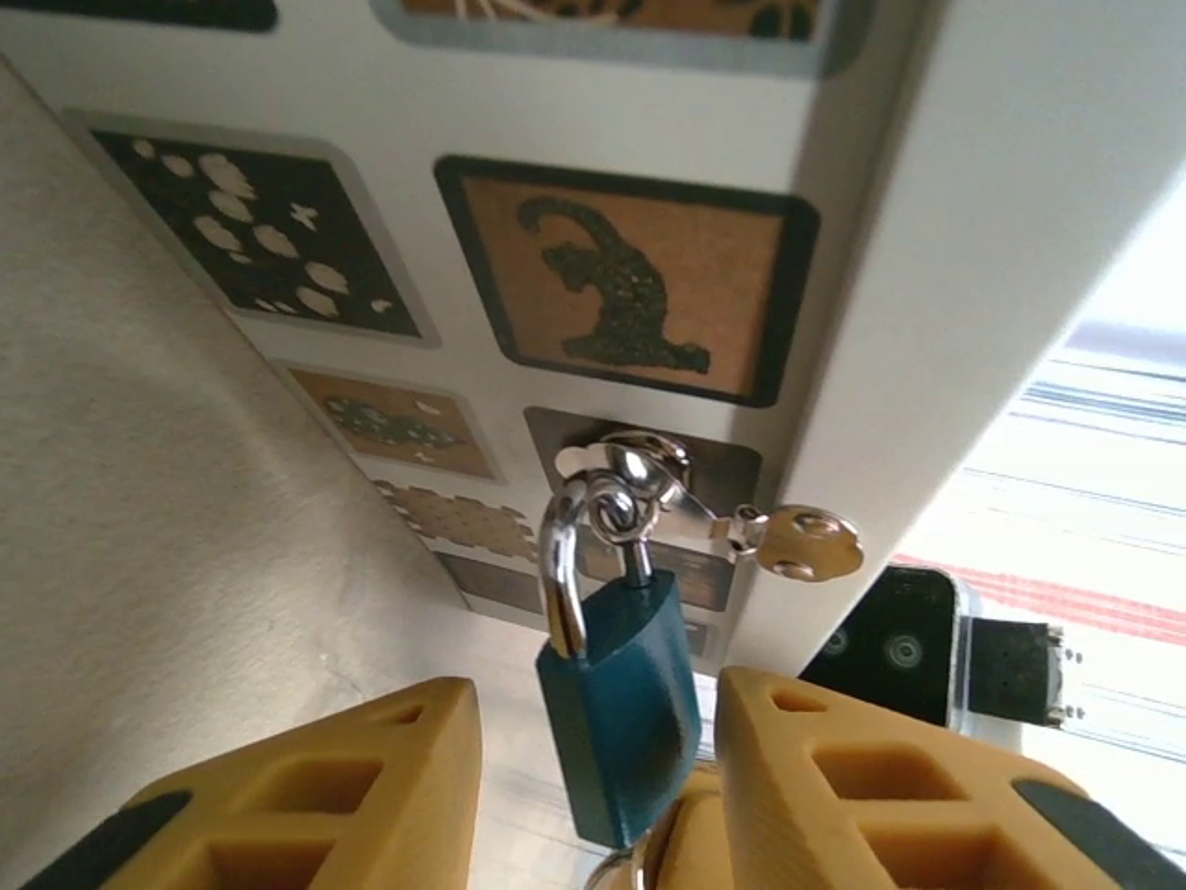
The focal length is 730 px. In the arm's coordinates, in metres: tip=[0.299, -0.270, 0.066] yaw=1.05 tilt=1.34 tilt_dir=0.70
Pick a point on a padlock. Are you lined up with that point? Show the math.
Padlock: at (616, 662)
Where the gripper would land if it went straight down: (591, 704)
Error right in the image ~ -0.003 m
Error up in the image ~ 0.017 m
Image right, in the arm's axes = (cos(yaw), sin(yaw)) = (cos(1.05), sin(1.05)) = (0.498, 0.867)
Image up, in the arm's axes = (-sin(yaw), cos(yaw)) = (-0.867, 0.498)
Move = error right * image right + error up * image up = -0.003 * (0.498, 0.867) + 0.017 * (-0.867, 0.498) = (-0.016, 0.006) m
New position = tip + move = (0.299, -0.270) + (-0.016, 0.006) = (0.283, -0.264) m
Length of the move = sqrt((-0.016)**2 + 0.006**2) = 0.017 m
Lined up (within 0.02 m)? 0.017 < 0.02, so yes
